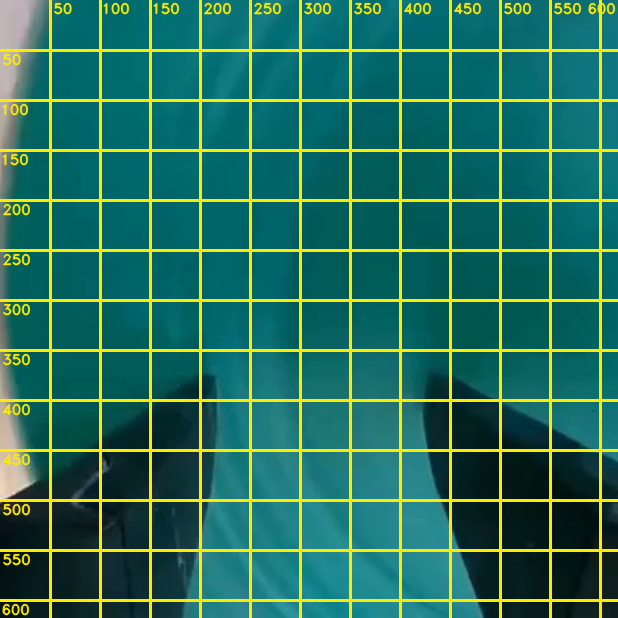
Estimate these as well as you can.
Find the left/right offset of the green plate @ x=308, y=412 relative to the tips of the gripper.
left by 0.6 cm
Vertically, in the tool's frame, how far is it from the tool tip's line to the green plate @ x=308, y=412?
down by 0.6 cm
